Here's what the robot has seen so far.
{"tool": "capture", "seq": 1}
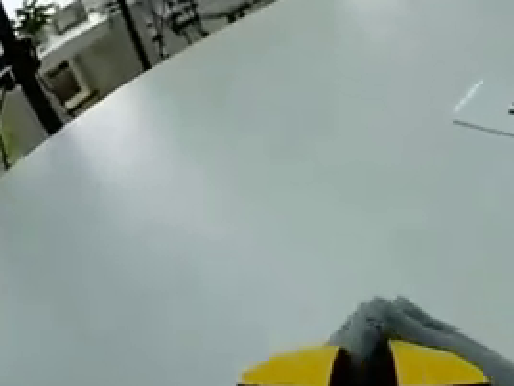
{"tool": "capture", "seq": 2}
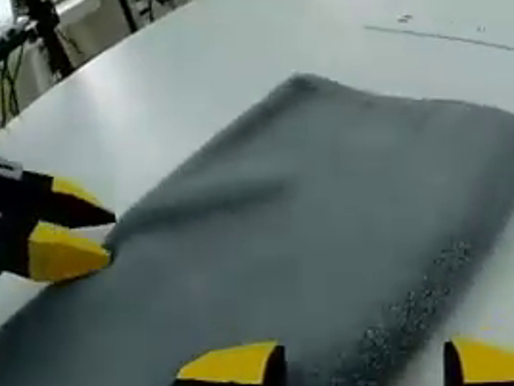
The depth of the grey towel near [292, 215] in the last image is 184 mm.
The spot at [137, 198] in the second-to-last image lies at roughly 283 mm from the camera.
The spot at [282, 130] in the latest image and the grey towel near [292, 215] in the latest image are 72 mm apart.
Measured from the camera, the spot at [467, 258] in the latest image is 141 mm away.
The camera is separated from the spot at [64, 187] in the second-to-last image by 352 mm.
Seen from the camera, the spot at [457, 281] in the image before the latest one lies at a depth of 143 mm.
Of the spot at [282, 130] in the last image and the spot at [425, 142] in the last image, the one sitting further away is the spot at [282, 130] in the last image.
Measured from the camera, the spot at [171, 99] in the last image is 385 mm away.
